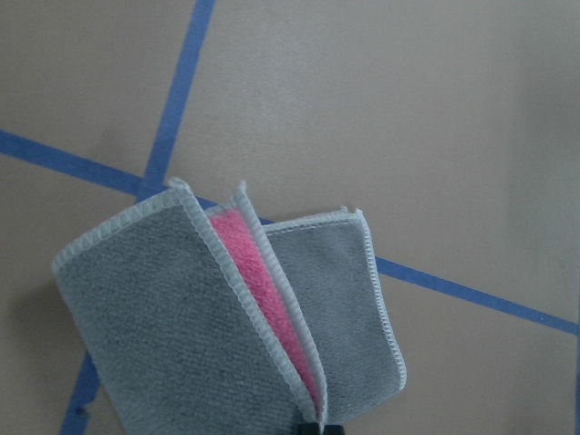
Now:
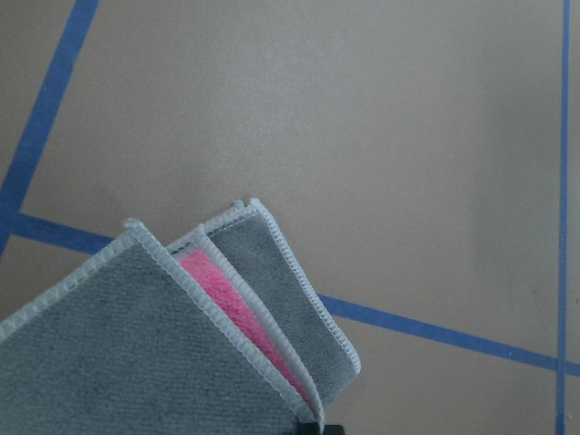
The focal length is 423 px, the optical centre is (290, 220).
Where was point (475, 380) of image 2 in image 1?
[513, 341]
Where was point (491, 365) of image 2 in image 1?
[525, 328]
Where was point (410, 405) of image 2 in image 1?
[463, 359]
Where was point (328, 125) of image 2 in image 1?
[398, 112]
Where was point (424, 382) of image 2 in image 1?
[473, 340]
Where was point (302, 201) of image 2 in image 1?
[378, 180]
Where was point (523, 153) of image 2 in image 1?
[554, 142]
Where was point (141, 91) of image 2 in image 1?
[251, 79]
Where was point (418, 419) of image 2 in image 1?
[468, 371]
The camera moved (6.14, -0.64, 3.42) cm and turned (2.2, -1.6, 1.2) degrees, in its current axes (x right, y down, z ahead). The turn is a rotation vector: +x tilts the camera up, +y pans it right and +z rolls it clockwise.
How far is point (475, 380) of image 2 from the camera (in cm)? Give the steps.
In image 1: (513, 341)
Lens distortion: small
Corrected for the turn = (513, 341) rotated by (-2.2, 1.6, -1.2) degrees = (534, 356)
Disparity in x = 534 − 475 = 59 px
Pixels from centre = 534 − 290 = 244 px
Depth = (focal length × move right − pixels from centre × move ahead) ÷ disparity = (423 × 6.14 − 244 × 3.42) ÷ 59 = (2597.22 − 834.48) ÷ 59 = 1762.74 ÷ 59 = 29.9 cm
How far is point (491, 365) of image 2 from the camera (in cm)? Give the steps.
In image 1: (525, 328)
Lens distortion: small
Corrected for the turn = (525, 328) rotated by (-2.2, 1.6, -1.2) degrees = (546, 342)
Disparity in x = 546 − 491 = 55 px
Pixels from centre = 546 − 290 = 256 px
Depth = (focal length × move right − pixels from centre × move ahead) ÷ disparity = (423 × 6.14 − 256 × 3.42) ÷ 55 = (2597.22 − 875.52) ÷ 55 = 1721.7 ÷ 55 = 31.3 cm
